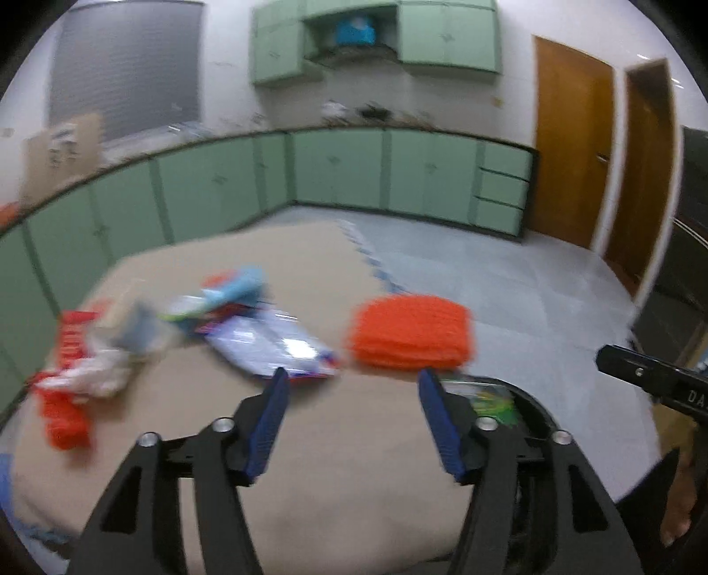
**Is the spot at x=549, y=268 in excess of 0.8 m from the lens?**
yes

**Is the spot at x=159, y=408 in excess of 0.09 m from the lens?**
yes

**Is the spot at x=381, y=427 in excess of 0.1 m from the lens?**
yes

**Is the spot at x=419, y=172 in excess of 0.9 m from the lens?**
yes

